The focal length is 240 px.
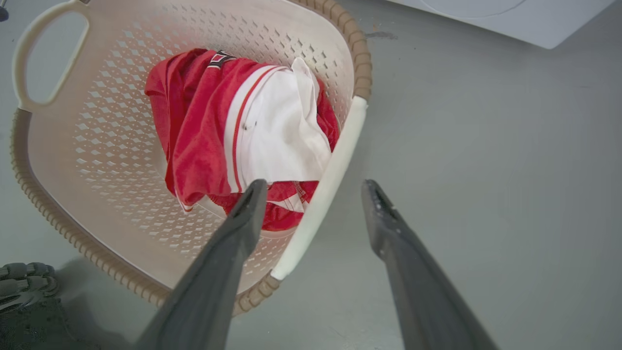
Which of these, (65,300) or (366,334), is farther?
(65,300)

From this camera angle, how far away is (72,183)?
9.70 inches

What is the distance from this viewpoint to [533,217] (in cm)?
27.0

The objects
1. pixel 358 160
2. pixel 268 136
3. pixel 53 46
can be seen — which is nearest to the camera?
pixel 268 136

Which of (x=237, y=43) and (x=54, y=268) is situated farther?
(x=54, y=268)

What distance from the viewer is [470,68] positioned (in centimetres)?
30.4

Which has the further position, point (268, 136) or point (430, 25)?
point (430, 25)

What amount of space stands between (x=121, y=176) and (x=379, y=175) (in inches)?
12.63

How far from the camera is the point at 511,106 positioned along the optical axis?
0.290 meters

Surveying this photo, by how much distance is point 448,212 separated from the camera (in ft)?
0.940

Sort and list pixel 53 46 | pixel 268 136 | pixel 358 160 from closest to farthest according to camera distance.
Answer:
pixel 268 136, pixel 358 160, pixel 53 46

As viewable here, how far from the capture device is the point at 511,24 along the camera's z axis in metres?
0.252

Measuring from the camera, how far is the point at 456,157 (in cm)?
29.4

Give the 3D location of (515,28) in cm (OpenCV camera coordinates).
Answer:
(22.8, -15.9, 25.4)

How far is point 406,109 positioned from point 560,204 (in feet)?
0.686

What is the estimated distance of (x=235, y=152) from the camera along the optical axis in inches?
9.38

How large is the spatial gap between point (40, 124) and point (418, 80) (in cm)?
43.8

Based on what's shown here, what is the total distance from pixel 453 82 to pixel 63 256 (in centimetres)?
64.2

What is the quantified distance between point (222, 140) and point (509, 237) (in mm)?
338

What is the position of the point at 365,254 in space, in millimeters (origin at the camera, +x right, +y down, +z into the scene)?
(69, 99, 291)

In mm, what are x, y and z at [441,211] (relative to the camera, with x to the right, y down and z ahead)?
(160, 46, 288)

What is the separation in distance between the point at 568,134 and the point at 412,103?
0.186m

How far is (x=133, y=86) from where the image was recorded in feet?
1.038
